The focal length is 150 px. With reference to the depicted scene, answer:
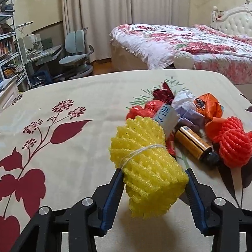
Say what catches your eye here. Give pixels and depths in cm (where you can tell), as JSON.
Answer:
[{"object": "brown bottle", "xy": [195, 146], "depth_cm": 17.4}, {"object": "yellow foam net roll", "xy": [147, 163]}, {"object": "red foam net roll", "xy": [236, 143]}, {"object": "table", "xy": [67, 128], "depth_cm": 27.0}]

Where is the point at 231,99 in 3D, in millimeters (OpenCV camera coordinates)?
(237, -66, 285)

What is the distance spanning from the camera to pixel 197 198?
2.83 inches

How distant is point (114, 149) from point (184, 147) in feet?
0.399

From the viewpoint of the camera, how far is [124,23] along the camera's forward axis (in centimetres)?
241.0

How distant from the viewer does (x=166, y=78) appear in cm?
38.3

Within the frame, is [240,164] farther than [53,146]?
No

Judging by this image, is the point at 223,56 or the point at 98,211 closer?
the point at 98,211

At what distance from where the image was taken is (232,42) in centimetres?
105.1

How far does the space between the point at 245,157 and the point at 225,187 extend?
43mm

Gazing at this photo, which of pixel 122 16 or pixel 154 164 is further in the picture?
pixel 122 16

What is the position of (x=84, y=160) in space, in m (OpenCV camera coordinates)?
(-0.059, 0.047, 0.207)

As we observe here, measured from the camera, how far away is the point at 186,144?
18.6 centimetres

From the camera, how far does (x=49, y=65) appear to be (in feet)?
7.958

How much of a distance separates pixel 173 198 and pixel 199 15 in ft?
12.365

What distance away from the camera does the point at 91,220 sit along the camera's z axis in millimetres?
65

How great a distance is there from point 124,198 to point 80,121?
6.74 inches

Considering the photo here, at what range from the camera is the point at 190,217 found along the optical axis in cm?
12.6
